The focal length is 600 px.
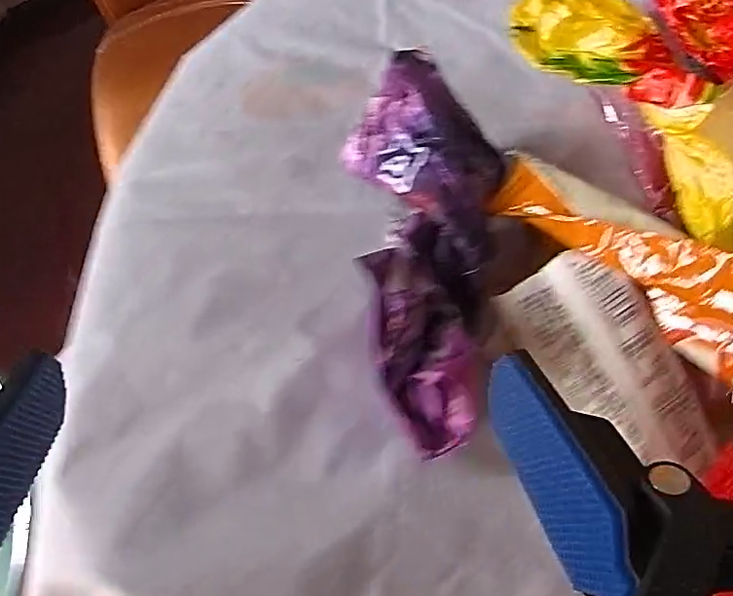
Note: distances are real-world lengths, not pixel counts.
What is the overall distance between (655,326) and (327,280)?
10.9cm

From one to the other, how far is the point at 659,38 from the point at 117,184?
0.238 metres

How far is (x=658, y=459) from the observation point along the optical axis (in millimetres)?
135

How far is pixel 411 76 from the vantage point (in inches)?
8.21

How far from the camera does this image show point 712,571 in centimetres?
6.2

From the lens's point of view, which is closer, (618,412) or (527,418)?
(527,418)

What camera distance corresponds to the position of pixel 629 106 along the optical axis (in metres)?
0.166

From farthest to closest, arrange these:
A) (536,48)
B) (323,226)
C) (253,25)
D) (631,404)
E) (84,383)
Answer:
(253,25), (323,226), (84,383), (536,48), (631,404)

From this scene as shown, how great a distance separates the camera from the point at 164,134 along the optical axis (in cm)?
27.5

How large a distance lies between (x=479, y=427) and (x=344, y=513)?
0.044 metres

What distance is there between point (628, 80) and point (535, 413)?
104 mm

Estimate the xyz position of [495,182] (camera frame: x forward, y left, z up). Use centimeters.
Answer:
(18.6, -4.2, 3.5)

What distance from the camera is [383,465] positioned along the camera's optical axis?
0.160 meters

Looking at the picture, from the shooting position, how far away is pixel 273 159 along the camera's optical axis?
9.76 inches

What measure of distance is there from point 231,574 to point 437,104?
0.526 ft

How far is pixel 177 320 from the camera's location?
0.651 feet

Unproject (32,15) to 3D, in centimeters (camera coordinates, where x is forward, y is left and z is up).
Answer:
(212.4, 145.3, 121.5)

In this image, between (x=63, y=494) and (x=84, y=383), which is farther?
(x=84, y=383)

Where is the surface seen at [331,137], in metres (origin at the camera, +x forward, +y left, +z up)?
(0.253, 0.015, 0.069)

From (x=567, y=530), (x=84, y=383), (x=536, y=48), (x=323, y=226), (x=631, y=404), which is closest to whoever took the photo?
(x=567, y=530)

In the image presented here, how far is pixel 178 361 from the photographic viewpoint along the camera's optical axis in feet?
0.613

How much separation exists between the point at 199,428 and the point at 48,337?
1.100 m
